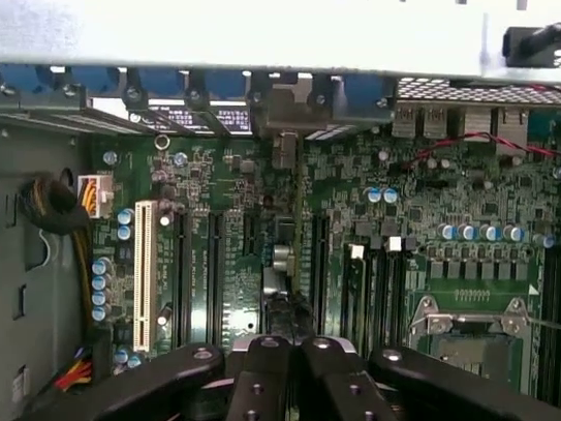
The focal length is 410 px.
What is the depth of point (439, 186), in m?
0.23
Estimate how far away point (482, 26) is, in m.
0.09
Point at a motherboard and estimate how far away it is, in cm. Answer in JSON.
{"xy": [401, 241], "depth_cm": 23.1}
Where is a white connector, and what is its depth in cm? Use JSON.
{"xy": [146, 311], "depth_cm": 23.0}
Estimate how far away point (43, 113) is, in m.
0.14
